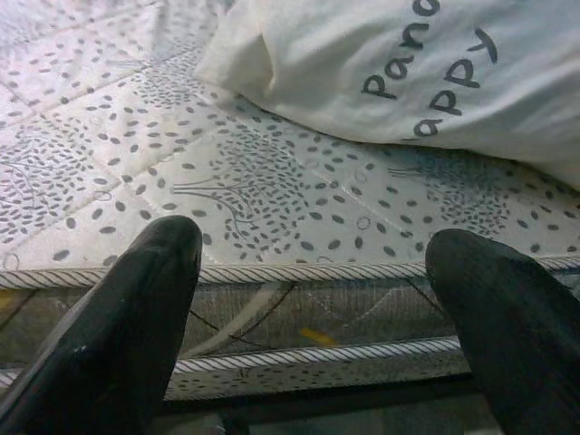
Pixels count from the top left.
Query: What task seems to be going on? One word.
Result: Bedmaking
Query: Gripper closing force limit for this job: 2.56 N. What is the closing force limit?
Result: The closing force limit is 2.56 N.
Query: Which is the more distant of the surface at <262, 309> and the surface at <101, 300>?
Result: That's the surface at <262, 309>.
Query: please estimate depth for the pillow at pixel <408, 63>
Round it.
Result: It's roughly 23 centimetres from the lens.
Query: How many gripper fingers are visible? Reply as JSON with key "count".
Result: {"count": 2}
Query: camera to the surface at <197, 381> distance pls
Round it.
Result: Approximately 29 centimetres.
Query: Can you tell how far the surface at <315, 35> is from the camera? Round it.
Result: That's 23 centimetres.
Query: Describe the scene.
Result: A pale mattress with a grey leaf and tree pattern fills most of the view, with a light-coloured pillow with dark lettering at the upper right. Two dark gripper fingers reach in from the lower left and right, near the mattress's corded edge.
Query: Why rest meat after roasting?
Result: Resting lets the juices settle back through the meat, so less runs out when it is carved.
